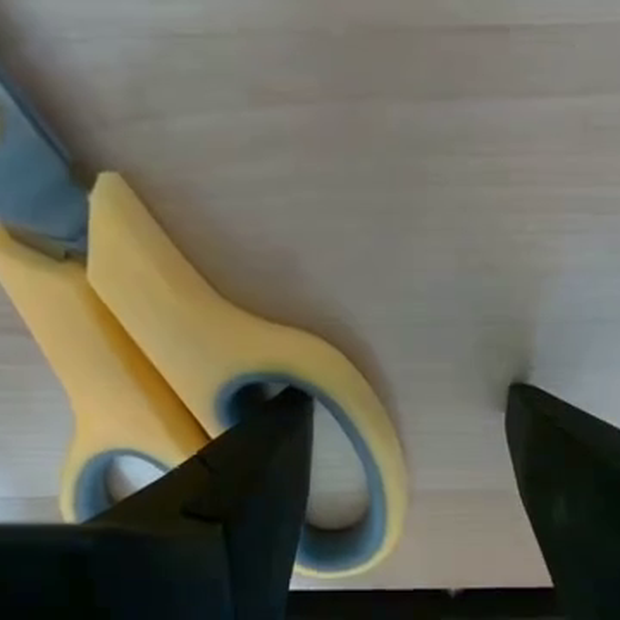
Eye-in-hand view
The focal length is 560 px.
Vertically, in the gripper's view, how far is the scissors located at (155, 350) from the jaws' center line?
Offset is 2.0 centimeters up.
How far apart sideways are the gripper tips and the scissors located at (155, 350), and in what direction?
Something like 4.1 centimeters to the left.
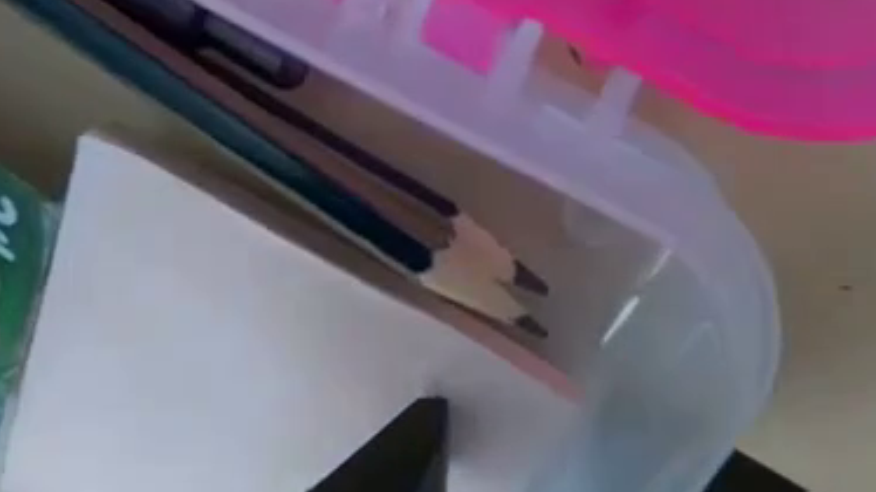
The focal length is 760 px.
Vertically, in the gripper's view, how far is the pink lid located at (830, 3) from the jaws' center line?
Offset is 5.6 centimeters up.
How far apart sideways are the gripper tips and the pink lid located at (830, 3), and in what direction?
Something like 2.7 centimeters to the right.
